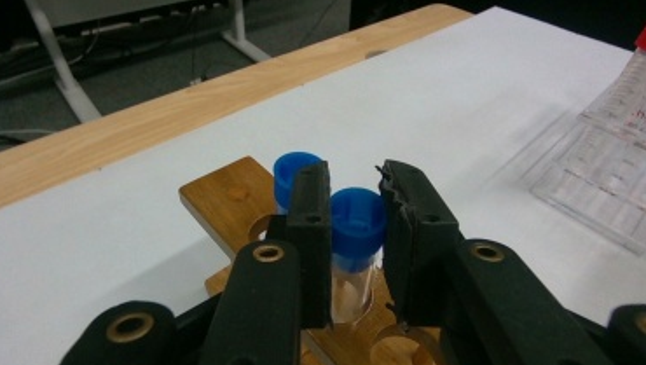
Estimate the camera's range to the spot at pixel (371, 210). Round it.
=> I'd say 9 cm.
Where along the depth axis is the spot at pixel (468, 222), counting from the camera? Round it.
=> Roughly 27 cm.
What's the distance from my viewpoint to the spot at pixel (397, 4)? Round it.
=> Somewhere near 145 cm.
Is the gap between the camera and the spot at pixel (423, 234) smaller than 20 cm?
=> Yes
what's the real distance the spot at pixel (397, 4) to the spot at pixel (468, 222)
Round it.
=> roughly 140 cm
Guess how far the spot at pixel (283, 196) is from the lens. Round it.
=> Depth: 10 cm.
